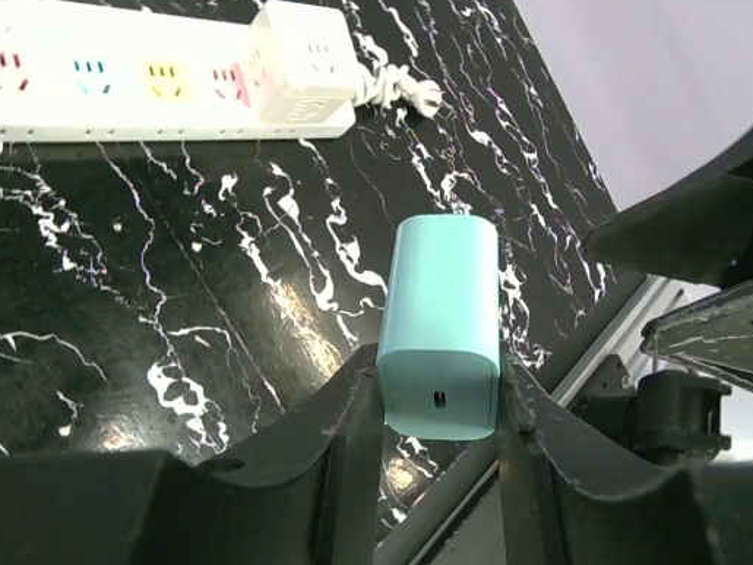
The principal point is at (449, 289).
Question: In the camera's frame, with x right, y down, z forward, what is the (x, y, z) position of the white power strip in m?
Answer: (-0.222, -0.129, 0.334)

Question: In the camera's frame, with x right, y down, z forward, what is the (x, y, z) position of the teal plug in m?
Answer: (-0.002, 0.011, 0.122)

